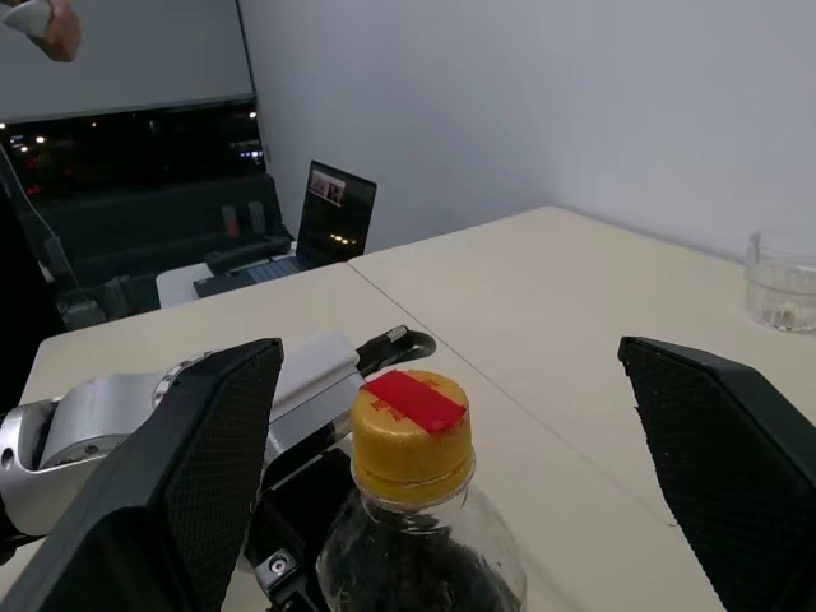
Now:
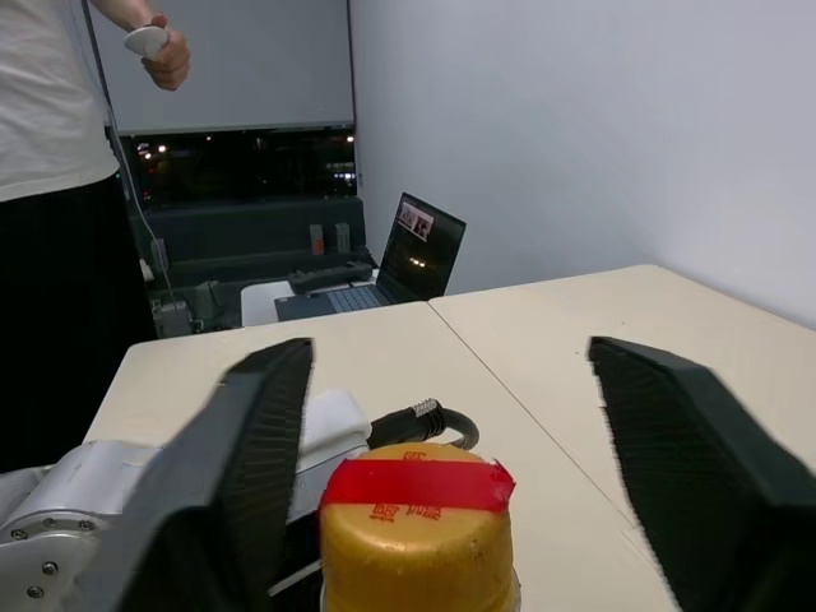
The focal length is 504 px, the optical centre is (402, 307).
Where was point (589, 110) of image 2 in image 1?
[481, 63]
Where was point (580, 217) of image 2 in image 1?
[484, 168]
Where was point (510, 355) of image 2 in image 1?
[429, 299]
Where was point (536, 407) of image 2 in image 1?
[456, 341]
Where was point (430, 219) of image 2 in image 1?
[341, 184]
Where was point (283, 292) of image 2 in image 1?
[202, 274]
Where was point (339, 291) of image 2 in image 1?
[259, 266]
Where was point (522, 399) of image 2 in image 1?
[443, 337]
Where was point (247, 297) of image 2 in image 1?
[163, 283]
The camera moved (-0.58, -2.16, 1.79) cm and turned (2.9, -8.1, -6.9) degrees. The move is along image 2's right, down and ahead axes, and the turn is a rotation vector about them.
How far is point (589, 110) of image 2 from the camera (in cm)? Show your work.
In image 1: (481, 63)
Lens distortion: small
Corrected for the turn = (481, 63) rotated by (-2.9, 8.1, 6.9) degrees = (581, 101)
Parallax in y = 101 - 110 = -9 px, too small to triangulate
Estimated depth ~ 79.4 cm
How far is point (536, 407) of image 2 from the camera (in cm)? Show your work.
In image 1: (456, 341)
Lens distortion: small
Corrected for the turn = (456, 341) rotated by (-2.9, 8.1, 6.9) degrees = (524, 379)
Parallax in y = 379 - 407 = -28 px
Pixels from centre = 379 - 307 = 72 px
Depth = (focal length * move down - pixels from centre * move ahead) / parallax = (504 * (-2.16) - 72 * 1.79) / (-28) = (-1088.64 - 128.88) / (-28) = -1217.52 / (-28) = 43.5 cm
